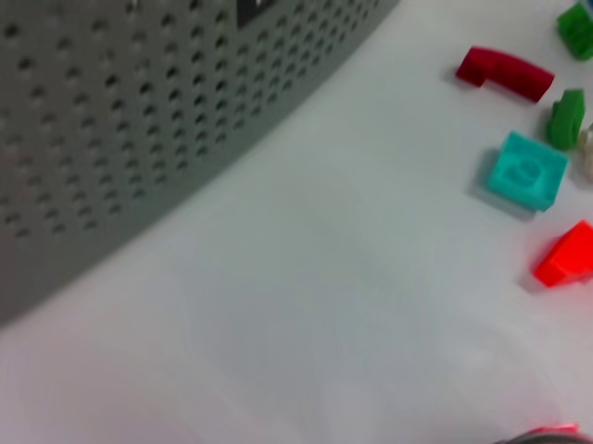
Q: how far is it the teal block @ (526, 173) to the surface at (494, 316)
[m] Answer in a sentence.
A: The 3D distance between the teal block @ (526, 173) and the surface at (494, 316) comes to 0.076 m.
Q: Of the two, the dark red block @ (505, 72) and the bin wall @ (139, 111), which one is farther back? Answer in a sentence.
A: Between the bin wall @ (139, 111) and the dark red block @ (505, 72), the one that lies farther from the camera is the dark red block.
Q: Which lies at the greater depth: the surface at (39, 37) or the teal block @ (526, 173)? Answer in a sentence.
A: When the surface at (39, 37) and the teal block @ (526, 173) are compared by camera distance, the farther is the teal block @ (526, 173).
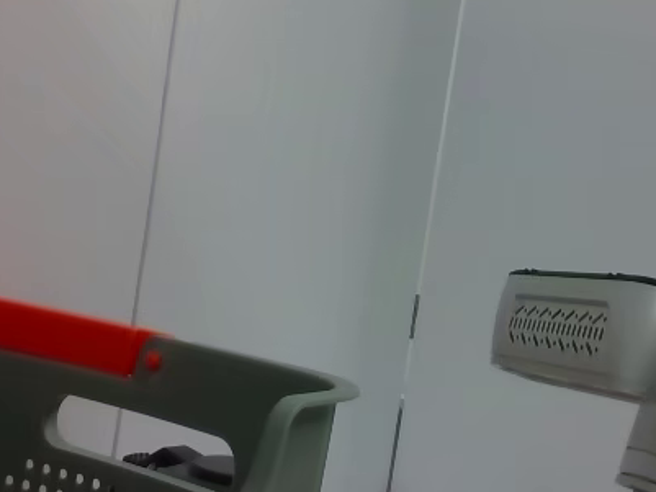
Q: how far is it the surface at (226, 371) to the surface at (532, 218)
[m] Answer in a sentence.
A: The 3D distance between the surface at (226, 371) and the surface at (532, 218) comes to 0.544 m.
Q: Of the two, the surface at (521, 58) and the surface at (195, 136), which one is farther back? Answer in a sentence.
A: Between the surface at (195, 136) and the surface at (521, 58), the one that lies farther from the camera is the surface at (521, 58).
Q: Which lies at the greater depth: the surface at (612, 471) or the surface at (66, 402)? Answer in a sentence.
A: When the surface at (612, 471) and the surface at (66, 402) are compared by camera distance, the farther is the surface at (612, 471).
